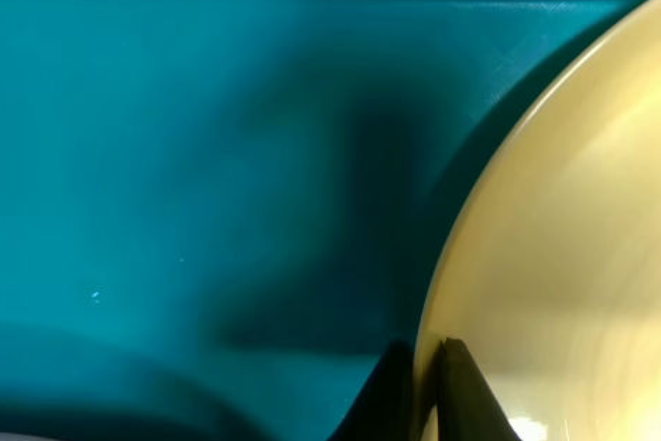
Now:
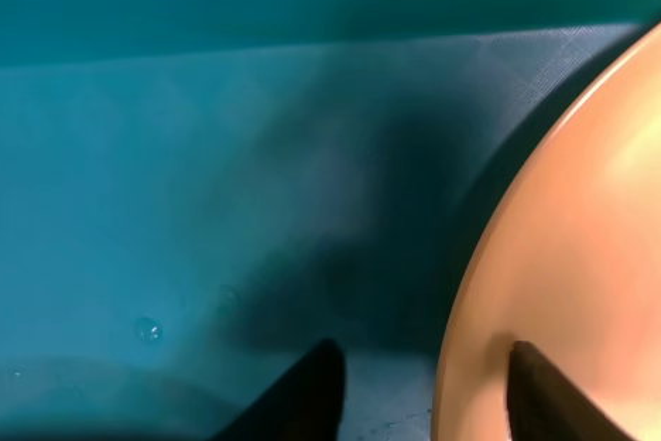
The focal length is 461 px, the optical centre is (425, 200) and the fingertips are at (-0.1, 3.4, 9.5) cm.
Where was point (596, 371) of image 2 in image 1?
[564, 356]
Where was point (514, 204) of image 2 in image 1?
[488, 188]
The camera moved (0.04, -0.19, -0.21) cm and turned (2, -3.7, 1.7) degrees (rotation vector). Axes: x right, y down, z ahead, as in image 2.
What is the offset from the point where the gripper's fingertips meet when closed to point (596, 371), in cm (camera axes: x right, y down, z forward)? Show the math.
In image 1: (564, 356)
Lens distortion: small
Corrected for the turn = (564, 356) rotated by (-2, 3.7, -1.7) degrees = (604, 373)
Disparity in x = 604 - 596 = 8 px, too small to triangulate
Estimated depth: about 9.8 cm
Right of the camera = (x - centre x) * depth / focal length = (596 - 425) * 9.8 / 461 = 3.6 cm
Down from the camera = (y - centre y) * depth / focal length = (371 - 200) * 9.8 / 461 = 3.6 cm
From the fingertips = (right, down, depth) - fingertips = (3.6, 3.6, 9.8) - (-0.1, 3.4, 9.5) = (3.7, 0.2, 0.3) cm
Is that point where the fingertips would close? maybe
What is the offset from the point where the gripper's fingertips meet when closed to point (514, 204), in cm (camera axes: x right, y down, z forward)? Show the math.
In image 1: (488, 188)
Lens distortion: small
Corrected for the turn = (488, 188) rotated by (-2, 3.7, -1.7) degrees = (518, 202)
Disparity in x = 518 - 514 = 4 px, too small to triangulate
Estimated depth: about 9.2 cm
Right of the camera = (x - centre x) * depth / focal length = (514 - 425) * 9.2 / 461 = 1.8 cm
Down from the camera = (y - centre y) * depth / focal length = (204 - 200) * 9.2 / 461 = 0.1 cm
From the fingertips = (right, down, depth) - fingertips = (1.8, 0.1, 9.2) - (-0.1, 3.4, 9.5) = (1.9, -3.3, -0.3) cm
Is that point where the fingertips would close? no
